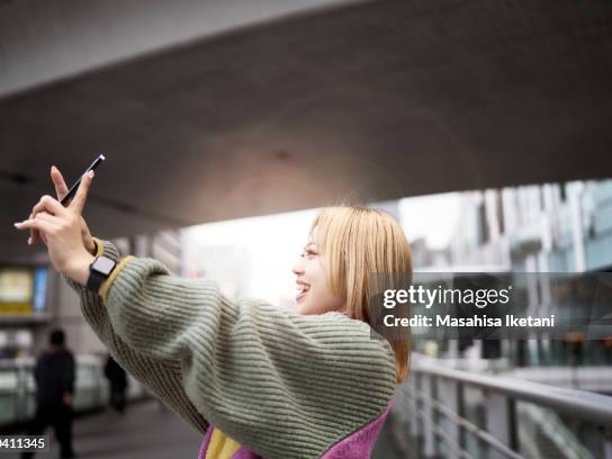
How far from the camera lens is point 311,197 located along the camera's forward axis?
12.9m

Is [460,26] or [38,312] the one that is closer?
[460,26]

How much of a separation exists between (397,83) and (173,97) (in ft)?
8.18

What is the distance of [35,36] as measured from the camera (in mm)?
7060

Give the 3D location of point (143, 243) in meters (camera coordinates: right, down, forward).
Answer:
(-8.86, 0.77, 37.75)

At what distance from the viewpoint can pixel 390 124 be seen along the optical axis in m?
9.07

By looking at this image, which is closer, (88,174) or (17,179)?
(88,174)

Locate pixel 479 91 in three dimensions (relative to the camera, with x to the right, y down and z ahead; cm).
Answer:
(194, -154, 772)

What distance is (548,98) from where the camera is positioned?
314 inches

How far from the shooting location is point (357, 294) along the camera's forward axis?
1.36 metres

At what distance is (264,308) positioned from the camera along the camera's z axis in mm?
1220

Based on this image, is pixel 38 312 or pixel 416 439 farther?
pixel 38 312

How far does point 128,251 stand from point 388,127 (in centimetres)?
1632

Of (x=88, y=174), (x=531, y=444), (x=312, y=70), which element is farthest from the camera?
(x=312, y=70)

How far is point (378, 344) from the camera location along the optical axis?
1298 mm

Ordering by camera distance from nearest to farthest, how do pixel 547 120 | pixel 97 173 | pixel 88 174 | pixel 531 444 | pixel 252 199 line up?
pixel 88 174
pixel 531 444
pixel 547 120
pixel 97 173
pixel 252 199

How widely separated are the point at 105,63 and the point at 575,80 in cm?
490

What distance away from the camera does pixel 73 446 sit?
9886 millimetres

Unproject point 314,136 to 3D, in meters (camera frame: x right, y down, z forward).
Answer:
(0.12, -1.28, 9.56)

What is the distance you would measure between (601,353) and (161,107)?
22.2m

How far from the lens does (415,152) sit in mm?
10401

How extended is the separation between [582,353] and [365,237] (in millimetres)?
26460

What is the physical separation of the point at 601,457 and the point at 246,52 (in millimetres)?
5210
